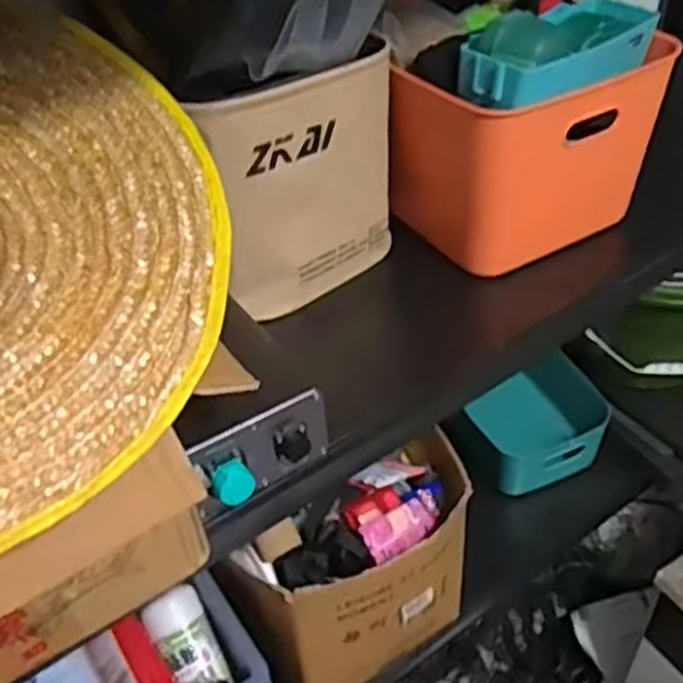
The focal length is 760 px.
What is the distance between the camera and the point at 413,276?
844 millimetres

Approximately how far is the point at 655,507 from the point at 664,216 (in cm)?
56.8

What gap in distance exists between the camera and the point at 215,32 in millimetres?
611

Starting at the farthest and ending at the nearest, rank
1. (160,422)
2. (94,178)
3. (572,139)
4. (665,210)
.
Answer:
(665,210)
(572,139)
(94,178)
(160,422)

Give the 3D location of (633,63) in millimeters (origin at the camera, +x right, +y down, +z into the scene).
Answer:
(285, -271, 744)

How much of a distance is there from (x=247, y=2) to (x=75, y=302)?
0.935 ft

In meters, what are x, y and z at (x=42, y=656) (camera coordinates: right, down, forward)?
(-0.200, 0.211, 0.513)

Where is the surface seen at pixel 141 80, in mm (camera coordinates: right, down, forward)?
(-155, -203, 599)

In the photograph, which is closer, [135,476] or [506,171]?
[135,476]

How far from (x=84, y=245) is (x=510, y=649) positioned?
1127 millimetres

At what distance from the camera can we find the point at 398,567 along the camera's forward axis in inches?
32.70

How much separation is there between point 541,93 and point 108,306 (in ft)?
1.41

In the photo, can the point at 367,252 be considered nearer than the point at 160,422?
No

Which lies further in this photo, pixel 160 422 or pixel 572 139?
pixel 572 139

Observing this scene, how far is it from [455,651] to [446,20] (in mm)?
984

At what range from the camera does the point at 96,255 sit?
530mm

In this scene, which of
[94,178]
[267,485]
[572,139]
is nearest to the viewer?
[94,178]

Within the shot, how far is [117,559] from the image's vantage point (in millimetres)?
510

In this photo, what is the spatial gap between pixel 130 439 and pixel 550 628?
50.31 inches

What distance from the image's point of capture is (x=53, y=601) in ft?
1.61

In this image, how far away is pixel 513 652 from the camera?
4.470ft

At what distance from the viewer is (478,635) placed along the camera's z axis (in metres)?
1.28

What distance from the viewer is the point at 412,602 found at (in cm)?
89.5
